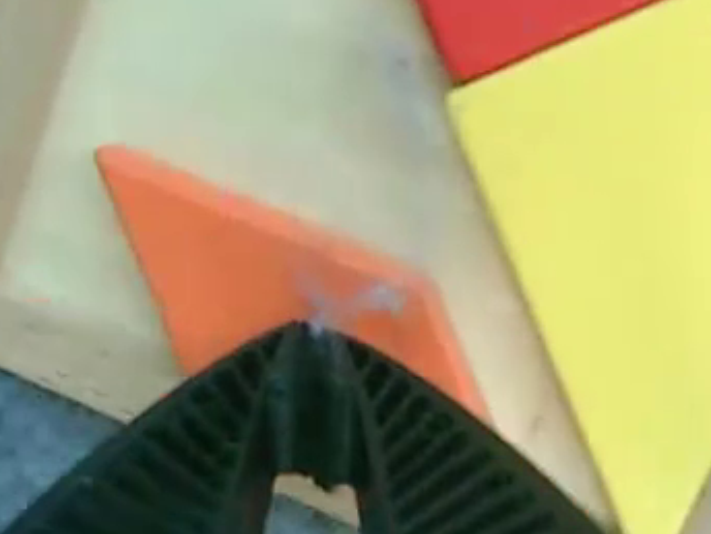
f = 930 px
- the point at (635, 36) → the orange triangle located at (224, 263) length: 59 mm
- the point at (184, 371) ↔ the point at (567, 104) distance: 61 mm
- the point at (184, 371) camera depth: 127 mm
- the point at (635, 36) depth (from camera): 106 mm
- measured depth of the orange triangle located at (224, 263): 122 mm
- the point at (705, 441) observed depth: 115 mm
